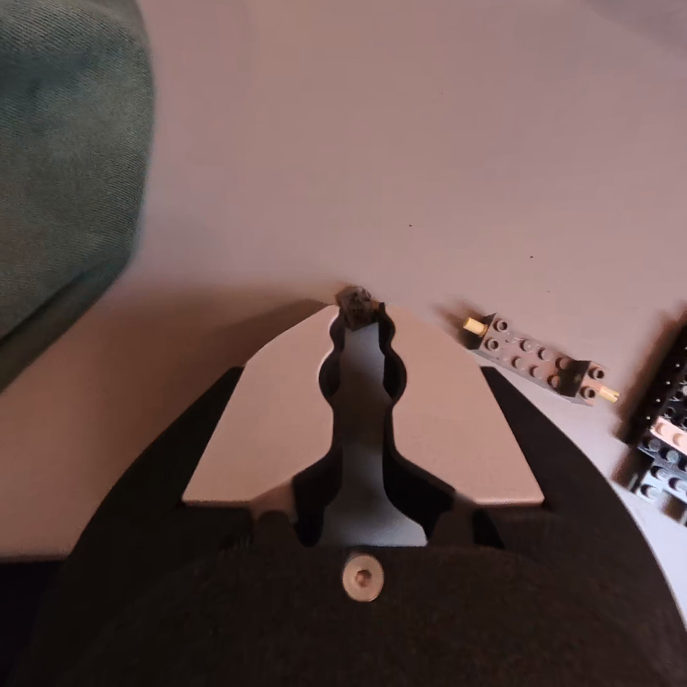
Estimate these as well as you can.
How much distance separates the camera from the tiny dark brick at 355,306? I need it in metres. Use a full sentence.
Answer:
In this image, the depth of the tiny dark brick at 355,306 is roughly 0.142 metres.
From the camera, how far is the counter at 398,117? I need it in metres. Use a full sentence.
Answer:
The counter at 398,117 sits 0.149 metres from the camera.
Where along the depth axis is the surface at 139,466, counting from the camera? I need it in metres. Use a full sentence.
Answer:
The surface at 139,466 is at a depth of 0.073 metres.
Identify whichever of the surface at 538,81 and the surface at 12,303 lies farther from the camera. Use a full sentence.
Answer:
Between the surface at 538,81 and the surface at 12,303, the greater distance from the camera belongs to the surface at 538,81.
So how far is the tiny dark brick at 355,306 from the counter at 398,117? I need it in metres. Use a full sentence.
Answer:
The tiny dark brick at 355,306 and the counter at 398,117 are 0.087 metres apart.
